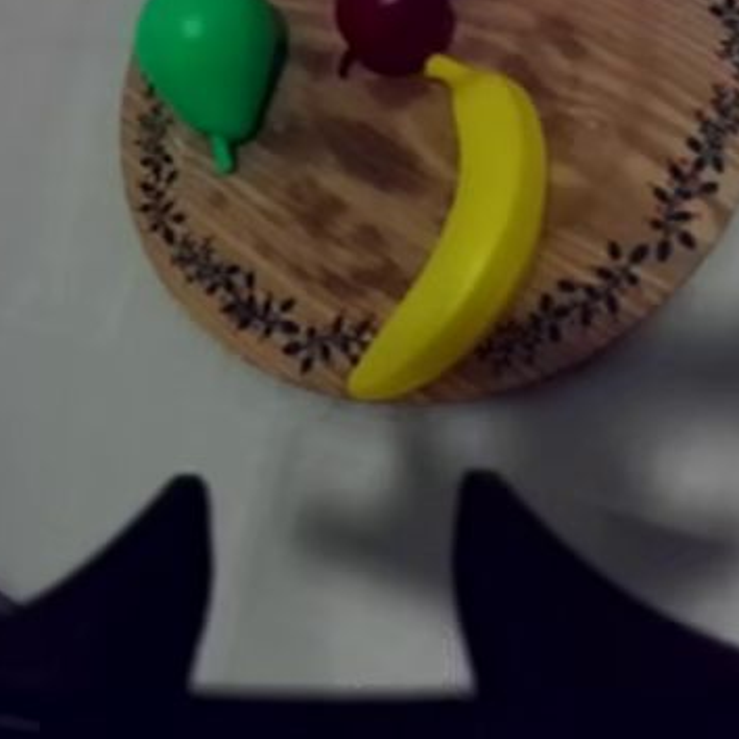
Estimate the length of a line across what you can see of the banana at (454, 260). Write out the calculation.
Physical span ≈ 12.3 cm
Opposite edges: (423, 385), (502, 74)
Span in pixels = sqrt((502 - 423)^2 + (385 - 74)^2) = 321 px
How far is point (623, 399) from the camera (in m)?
0.30
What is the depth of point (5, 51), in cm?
44.6
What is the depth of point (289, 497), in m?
0.34
